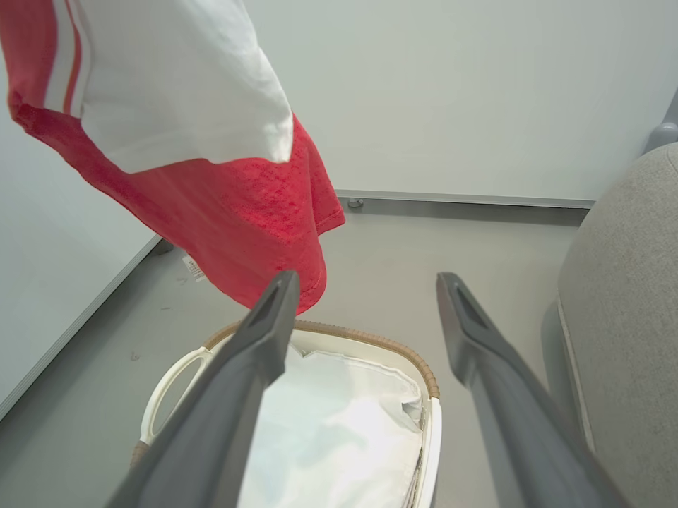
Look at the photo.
how much farther is the spot at (595,58) compared to the spot at (491,420) 0.420 meters
The spot at (595,58) to the spot at (121,309), how far? 0.962 meters
Estimate the camera's range to the spot at (571,24). 0.469 meters
please estimate depth for the spot at (352,58) 0.587 meters
Measure the straight-line distance from the spot at (14,300) to the spot at (352,58). 0.644 meters
between the spot at (95,238) and the spot at (14,300) which is further from camera The spot at (95,238)
What distance separates the spot at (121,309) from the camera? 0.734 meters
